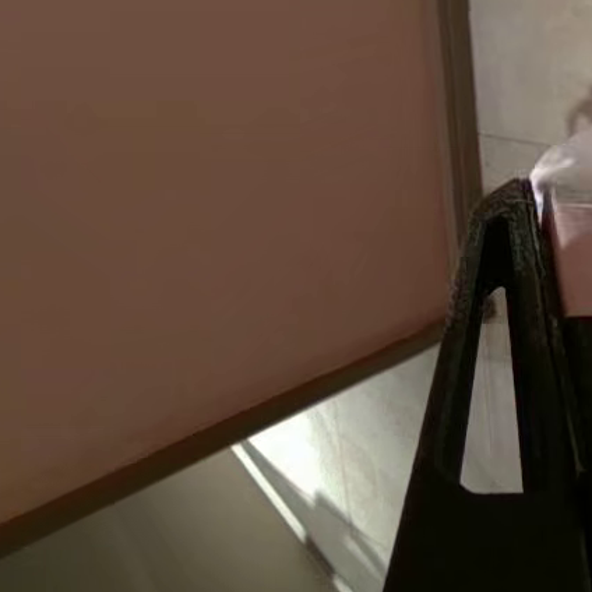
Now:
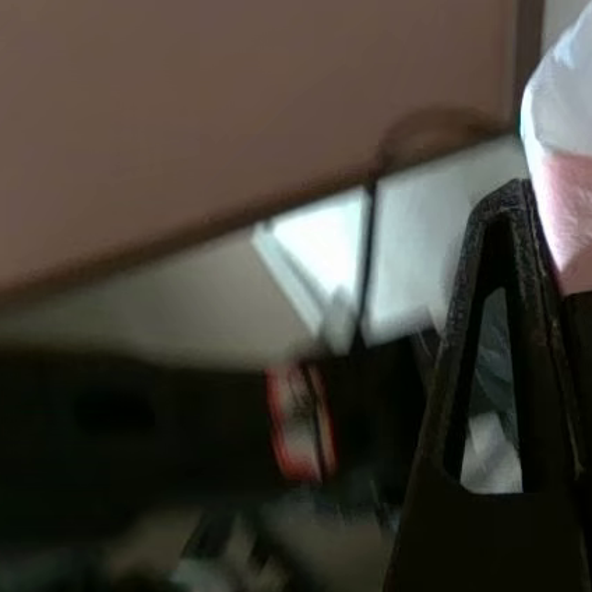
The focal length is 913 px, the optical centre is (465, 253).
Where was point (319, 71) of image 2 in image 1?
[253, 285]
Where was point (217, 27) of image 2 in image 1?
[140, 255]
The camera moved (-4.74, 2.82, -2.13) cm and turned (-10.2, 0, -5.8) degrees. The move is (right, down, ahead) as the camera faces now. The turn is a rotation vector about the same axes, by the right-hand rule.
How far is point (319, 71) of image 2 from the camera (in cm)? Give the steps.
Same point in image 1: (253, 285)
Lens distortion: small
Corrected for the turn = (253, 285) rotated by (10.2, 0, 5.8) degrees = (257, 100)
Parallax in x = 257 − 319 = -62 px
Pixels from centre = 257 − 465 = -208 px
Depth = (focal length × move right − pixels from centre × move ahead) / parallax = (913 × (-4.74) − (-208) × (-2.13)) / (-62) = (-4327.62 − 443.04) / (-62) = -4770.66 / (-62) = 76.9 cm
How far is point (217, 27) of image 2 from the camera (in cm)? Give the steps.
Same point in image 1: (140, 255)
Lens distortion: small
Corrected for the turn = (140, 255) rotated by (10.2, 0, 5.8) degrees = (144, 57)
Parallax in x = 144 − 217 = -73 px
Pixels from centre = 144 − 465 = -321 px
Depth = (focal length × move right − pixels from centre × move ahead) / parallax = (913 × (-4.74) − (-321) × (-2.13)) / (-73) = (-4327.62 − 683.73) / (-73) = -5011.35 / (-73) = 68.6 cm
